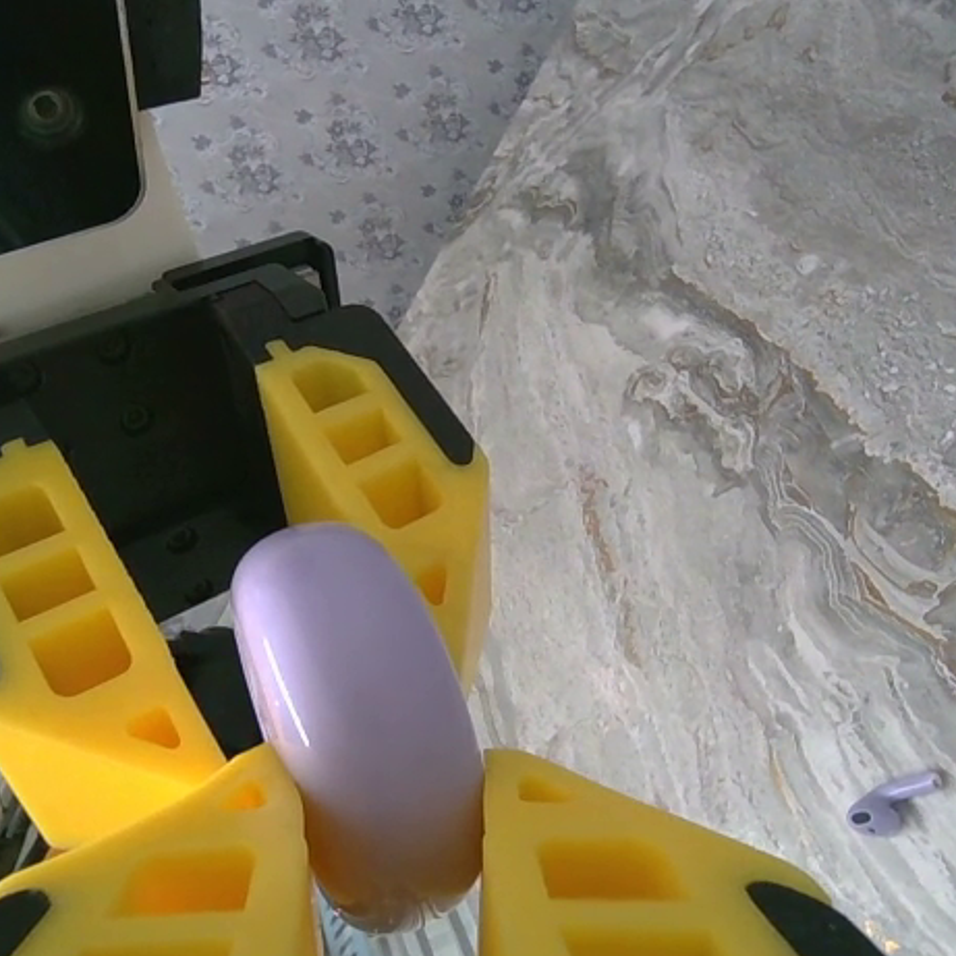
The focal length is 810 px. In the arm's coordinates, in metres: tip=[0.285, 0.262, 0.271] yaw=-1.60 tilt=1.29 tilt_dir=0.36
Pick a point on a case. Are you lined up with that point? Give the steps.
Case: at (353, 708)
Going straight down, the gripper lands at: (396, 796)
Gap right in the picture: about 0.015 m (measured in the arm's xy plane; from this camera angle, the point appears left of the landing spot)
Gap up in the picture: about 0.002 m
Picture right, in the arm's axes = (cos(yaw), sin(yaw)) = (cos(-1.60), sin(-1.60)) = (-0.029, -1.000)
Picture up, in the arm's axes = (-sin(yaw), cos(yaw)) = (1.000, -0.029)
Move = gap right * picture right + gap up * picture up = 0.015 * (-0.029, -1.000) + 0.002 * (1.000, -0.029) = (0.002, -0.015) m
New position = tip + move = (0.285, 0.262) + (0.002, -0.015) = (0.287, 0.247) m
Distance to move = sqrt(0.002^2 + (-0.015)^2) = 0.015 m
Lined up (within 0.02 m)? 0.015 < 0.02, so yes
